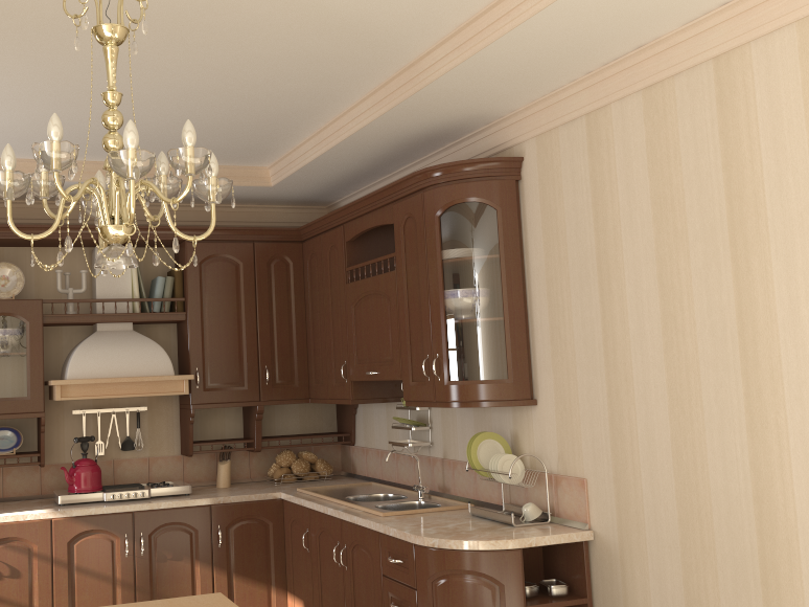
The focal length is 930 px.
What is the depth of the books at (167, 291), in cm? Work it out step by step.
Edges: (170, 275), (165, 312)
Actual size ≈ 21.4 cm
Apparent size = √((170 − 165)² + (312 − 275)²) = 37 px
Depth = focal length × actual size / apparent size = 930 × 21.4 / 37 = 537.9 cm
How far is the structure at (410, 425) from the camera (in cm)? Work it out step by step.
Edges: (403, 399), (403, 454)
Actual size ≈ 28.2 cm
Apparent size = 454 − 399 = 55 px
Depth = focal length × actual size / apparent size = 930 × 28.2 / 55 = 476.8 cm
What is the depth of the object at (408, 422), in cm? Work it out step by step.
Edges: (393, 418), (426, 426)
Actual size ≈ 17.3 cm
Apparent size = √((426 − 393)² + (426 − 418)²) = 34 px
Depth = focal length × actual size / apparent size = 930 × 17.3 / 34 = 473.2 cm
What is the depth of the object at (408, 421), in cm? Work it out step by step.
Edges: (393, 418), (427, 425)
Actual size ≈ 17.6 cm
Apparent size = √((427 − 393)² + (425 − 418)²) = 35 px
Depth = focal length × actual size / apparent size = 930 × 17.6 / 35 = 467.7 cm
